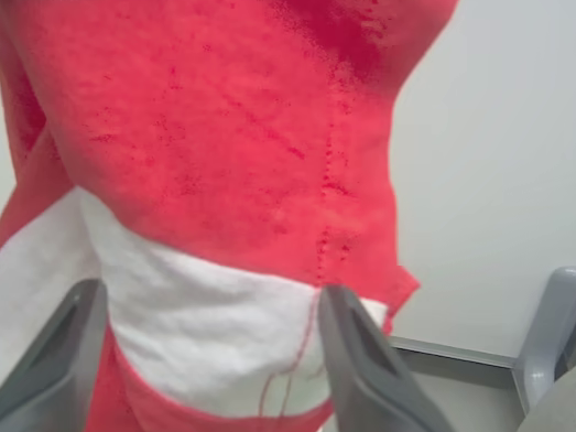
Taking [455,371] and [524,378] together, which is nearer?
[524,378]

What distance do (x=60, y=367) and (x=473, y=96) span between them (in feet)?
2.139

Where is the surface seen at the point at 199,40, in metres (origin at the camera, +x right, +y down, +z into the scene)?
(-0.018, -0.035, 0.111)

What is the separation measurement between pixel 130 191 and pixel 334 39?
5.3cm

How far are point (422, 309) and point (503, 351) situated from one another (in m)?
0.138

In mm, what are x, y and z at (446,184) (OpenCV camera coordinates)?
(195, -37, 713)

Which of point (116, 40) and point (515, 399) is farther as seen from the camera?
point (515, 399)

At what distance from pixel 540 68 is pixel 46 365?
0.663 m

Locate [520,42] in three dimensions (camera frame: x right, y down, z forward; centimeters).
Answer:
(24.5, -18.4, 63.0)

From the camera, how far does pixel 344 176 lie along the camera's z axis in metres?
0.116

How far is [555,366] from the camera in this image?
0.800 m

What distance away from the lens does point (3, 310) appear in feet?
0.420

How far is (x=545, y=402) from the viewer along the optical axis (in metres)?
0.496

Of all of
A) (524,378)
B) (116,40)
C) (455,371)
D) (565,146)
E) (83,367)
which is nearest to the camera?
(83,367)

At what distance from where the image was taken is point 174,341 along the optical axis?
107 millimetres

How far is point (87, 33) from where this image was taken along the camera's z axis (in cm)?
10.3

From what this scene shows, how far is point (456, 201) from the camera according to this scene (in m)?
0.723

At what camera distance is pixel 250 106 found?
11.2cm

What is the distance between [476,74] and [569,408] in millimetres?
373

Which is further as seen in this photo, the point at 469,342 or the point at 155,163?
the point at 469,342

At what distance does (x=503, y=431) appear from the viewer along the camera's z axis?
0.790m

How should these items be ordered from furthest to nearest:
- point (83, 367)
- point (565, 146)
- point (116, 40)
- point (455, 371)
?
1. point (455, 371)
2. point (565, 146)
3. point (116, 40)
4. point (83, 367)

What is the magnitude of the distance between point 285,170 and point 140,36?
1.53 inches
